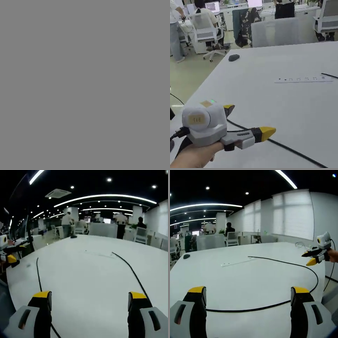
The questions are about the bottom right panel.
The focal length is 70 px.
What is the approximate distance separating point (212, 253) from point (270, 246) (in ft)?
3.033

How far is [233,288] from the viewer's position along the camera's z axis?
29.0cm

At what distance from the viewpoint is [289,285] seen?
31.4cm

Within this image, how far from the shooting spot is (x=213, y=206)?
3869 millimetres

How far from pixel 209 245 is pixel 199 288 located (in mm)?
1063

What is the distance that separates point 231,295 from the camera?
0.247 metres

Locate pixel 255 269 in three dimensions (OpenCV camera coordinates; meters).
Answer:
(0.013, 0.101, 0.466)

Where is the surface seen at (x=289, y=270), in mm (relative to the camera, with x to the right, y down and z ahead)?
(247, 112, 468)

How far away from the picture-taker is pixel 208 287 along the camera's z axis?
264mm

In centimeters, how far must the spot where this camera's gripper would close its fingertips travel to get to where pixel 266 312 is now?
15.5

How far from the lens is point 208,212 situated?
4.611 meters

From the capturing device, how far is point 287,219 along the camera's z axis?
2.299m

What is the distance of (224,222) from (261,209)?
3.759m

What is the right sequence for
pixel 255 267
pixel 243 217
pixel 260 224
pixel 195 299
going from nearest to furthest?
1. pixel 195 299
2. pixel 255 267
3. pixel 260 224
4. pixel 243 217

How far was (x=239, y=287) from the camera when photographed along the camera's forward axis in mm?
299

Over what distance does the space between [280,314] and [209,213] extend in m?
6.997

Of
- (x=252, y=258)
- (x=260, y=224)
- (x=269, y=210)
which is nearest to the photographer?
(x=252, y=258)

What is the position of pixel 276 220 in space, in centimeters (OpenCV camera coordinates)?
(94.7, -134.6, 268.6)

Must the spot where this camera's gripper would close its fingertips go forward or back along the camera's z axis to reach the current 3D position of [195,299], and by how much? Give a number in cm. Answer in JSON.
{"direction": "back", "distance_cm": 6.3}

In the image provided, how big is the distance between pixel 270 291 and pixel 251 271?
19.6 cm

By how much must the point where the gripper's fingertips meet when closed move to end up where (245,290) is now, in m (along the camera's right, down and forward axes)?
(-0.027, 0.095, 0.170)

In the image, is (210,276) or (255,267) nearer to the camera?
(210,276)

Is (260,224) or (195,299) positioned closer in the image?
(195,299)

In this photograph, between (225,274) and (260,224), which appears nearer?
(225,274)

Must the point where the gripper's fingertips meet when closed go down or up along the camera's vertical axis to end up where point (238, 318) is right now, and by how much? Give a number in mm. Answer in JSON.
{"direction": "down", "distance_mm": 134}

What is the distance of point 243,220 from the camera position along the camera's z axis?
4.517 m

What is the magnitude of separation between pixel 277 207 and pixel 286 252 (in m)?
2.496
